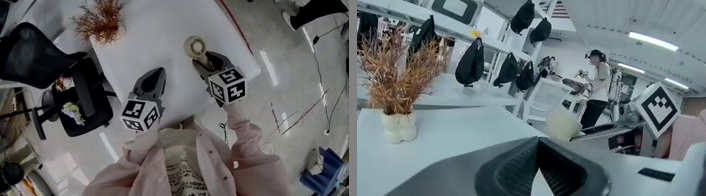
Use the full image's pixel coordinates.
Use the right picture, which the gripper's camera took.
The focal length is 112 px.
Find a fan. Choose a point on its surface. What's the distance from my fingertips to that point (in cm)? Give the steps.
Where the fingertips would meet: at (542, 135), depth ≈ 11.0 cm
Fan: at (562, 123), depth ≈ 18.1 cm
Forward = object depth - fingertip depth = 18.1 - 11.0 = 7.1 cm
Right of the fingertips ≈ 3.8 cm
Down from the fingertips ≈ 1.3 cm
Distance = sqrt(forward^2 + right^2 + down^2) = sqrt(7.1^2 + 3.8^2 + 1.3^2) = 8.2 cm
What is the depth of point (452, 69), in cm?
327.4
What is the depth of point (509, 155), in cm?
6.9
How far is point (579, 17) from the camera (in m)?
2.675
